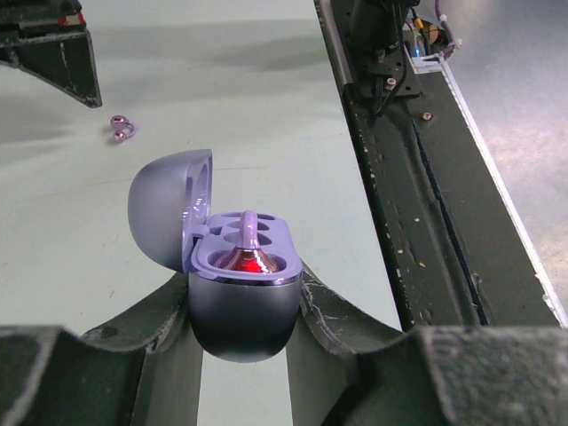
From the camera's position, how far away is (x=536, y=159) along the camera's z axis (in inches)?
16.26

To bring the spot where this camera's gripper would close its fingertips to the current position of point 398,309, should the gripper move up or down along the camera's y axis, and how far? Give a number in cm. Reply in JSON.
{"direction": "down", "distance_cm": 6.3}

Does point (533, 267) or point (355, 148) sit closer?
point (533, 267)

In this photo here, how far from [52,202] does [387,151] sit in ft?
1.121

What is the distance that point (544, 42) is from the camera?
1.662 ft

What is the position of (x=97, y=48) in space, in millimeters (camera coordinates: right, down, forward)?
(-239, -210, 467)

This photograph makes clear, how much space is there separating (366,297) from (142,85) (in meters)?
0.343

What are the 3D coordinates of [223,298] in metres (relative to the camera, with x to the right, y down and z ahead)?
(-0.014, 0.019, 0.086)

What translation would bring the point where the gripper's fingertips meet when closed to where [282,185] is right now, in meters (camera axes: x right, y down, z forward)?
(0.012, -0.047, 0.234)

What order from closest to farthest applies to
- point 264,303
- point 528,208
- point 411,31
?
point 264,303, point 528,208, point 411,31

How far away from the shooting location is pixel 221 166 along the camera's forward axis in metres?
0.390

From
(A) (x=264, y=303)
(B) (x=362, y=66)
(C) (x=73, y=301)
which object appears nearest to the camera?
(A) (x=264, y=303)

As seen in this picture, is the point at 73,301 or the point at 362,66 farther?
the point at 362,66

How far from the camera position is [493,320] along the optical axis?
12.79 inches

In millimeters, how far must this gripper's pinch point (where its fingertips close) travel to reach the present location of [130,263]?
223

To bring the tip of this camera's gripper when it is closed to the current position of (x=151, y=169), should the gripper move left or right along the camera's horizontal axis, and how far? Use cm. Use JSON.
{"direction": "left", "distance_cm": 2.1}

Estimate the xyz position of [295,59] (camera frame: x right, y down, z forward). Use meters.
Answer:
(0.014, -0.189, 0.473)

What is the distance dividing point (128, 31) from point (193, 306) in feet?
1.673

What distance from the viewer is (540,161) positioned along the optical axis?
16.20 inches

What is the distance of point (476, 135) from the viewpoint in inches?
16.67

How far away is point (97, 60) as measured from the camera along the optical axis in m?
0.456

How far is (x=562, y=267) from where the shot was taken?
0.354 m

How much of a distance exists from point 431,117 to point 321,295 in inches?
15.28

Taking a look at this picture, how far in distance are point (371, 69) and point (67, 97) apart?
0.355m

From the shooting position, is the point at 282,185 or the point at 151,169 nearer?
the point at 151,169

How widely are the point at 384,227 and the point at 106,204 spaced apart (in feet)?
0.876

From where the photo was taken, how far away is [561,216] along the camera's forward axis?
38.0cm
